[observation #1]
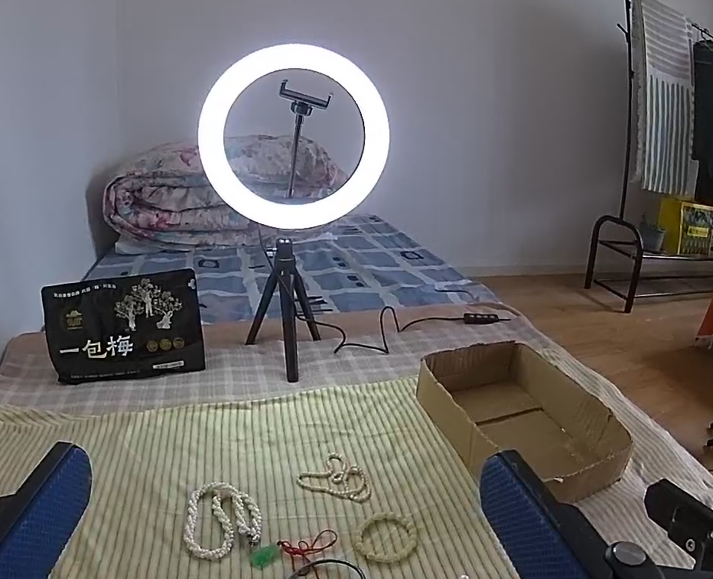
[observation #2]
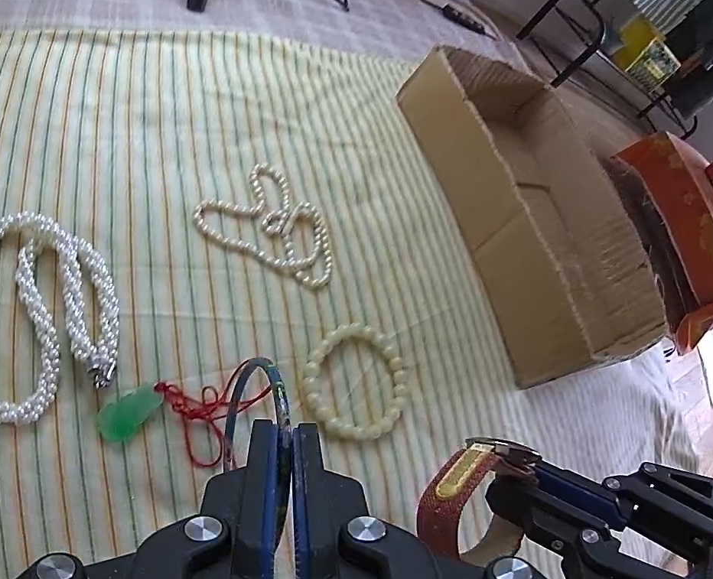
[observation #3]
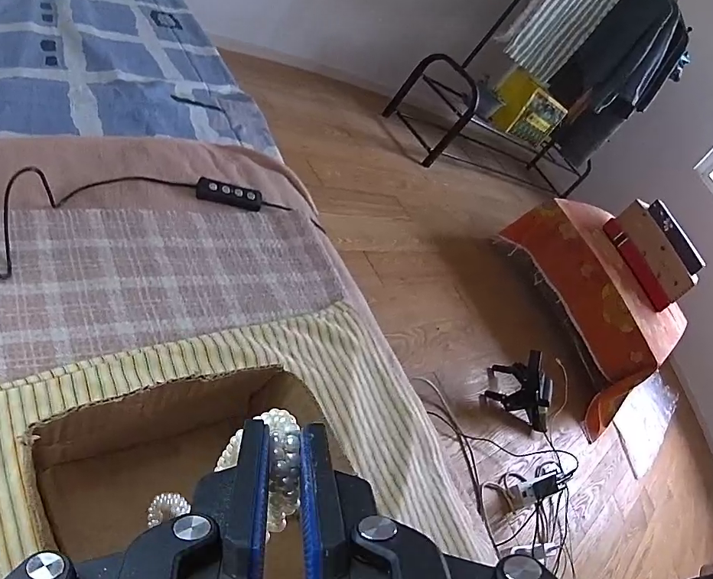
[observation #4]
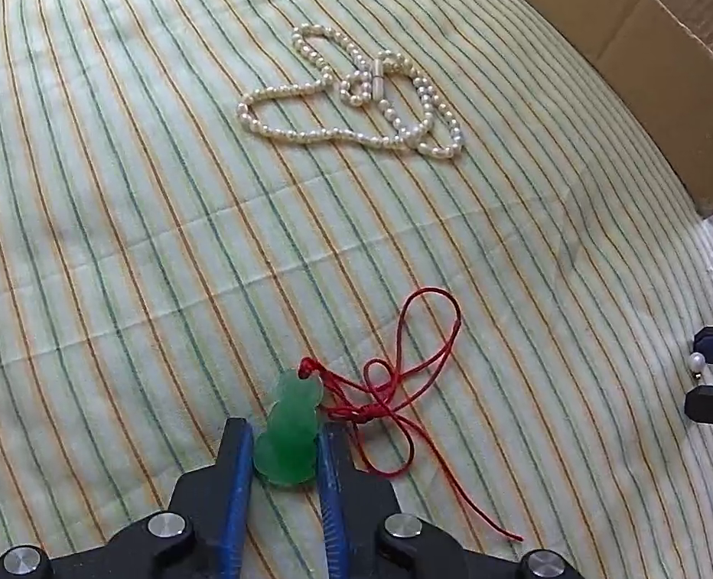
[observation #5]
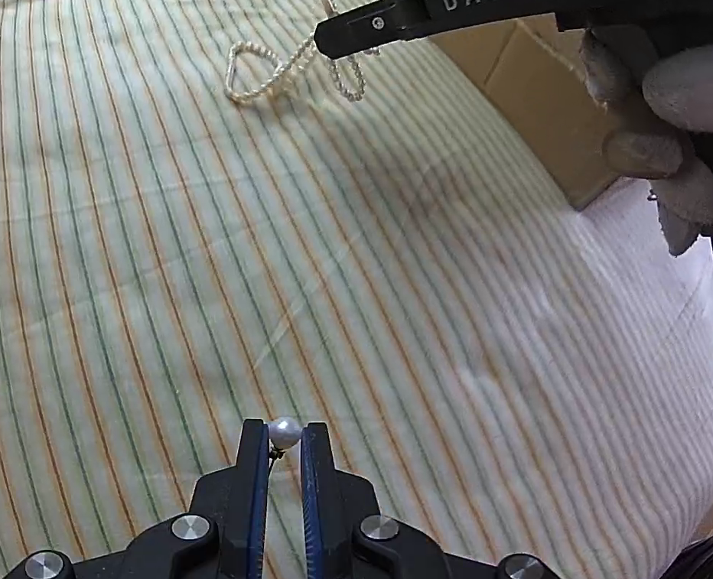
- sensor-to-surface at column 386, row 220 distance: 20.3cm
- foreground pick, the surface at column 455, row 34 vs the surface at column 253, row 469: the surface at column 253, row 469
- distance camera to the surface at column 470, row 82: 28.5cm
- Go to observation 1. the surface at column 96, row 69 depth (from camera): 120.1cm
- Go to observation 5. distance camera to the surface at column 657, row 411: 21.3cm
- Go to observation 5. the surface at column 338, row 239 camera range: 18.9cm
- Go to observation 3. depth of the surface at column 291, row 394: 28.3cm
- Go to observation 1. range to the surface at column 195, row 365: 65.3cm
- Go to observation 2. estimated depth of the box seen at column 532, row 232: 26.9cm
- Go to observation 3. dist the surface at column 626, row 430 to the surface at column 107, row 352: 177.6cm
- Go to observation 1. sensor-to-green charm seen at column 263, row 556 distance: 35.8cm
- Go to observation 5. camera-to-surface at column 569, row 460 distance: 18.0cm
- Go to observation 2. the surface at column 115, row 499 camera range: 15.4cm
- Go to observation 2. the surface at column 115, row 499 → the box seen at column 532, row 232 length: 25.8cm
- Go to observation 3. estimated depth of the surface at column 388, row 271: 114.6cm
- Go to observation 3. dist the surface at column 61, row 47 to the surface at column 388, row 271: 85.7cm
